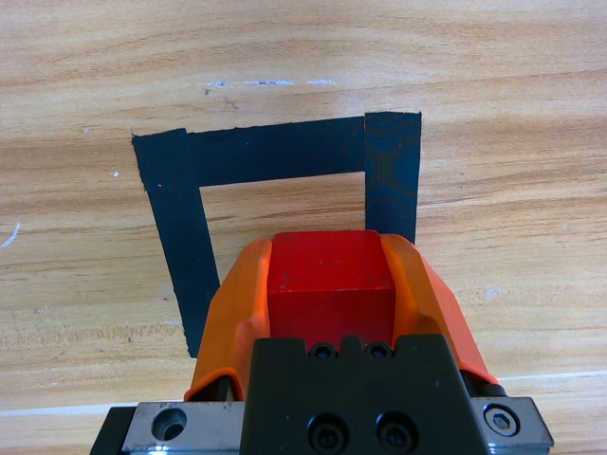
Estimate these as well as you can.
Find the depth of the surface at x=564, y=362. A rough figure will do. About 18 cm.
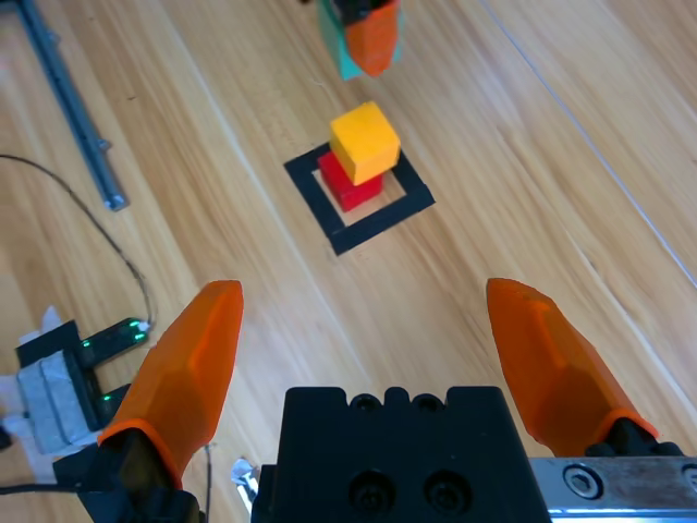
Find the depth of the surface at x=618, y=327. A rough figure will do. About 36 cm.
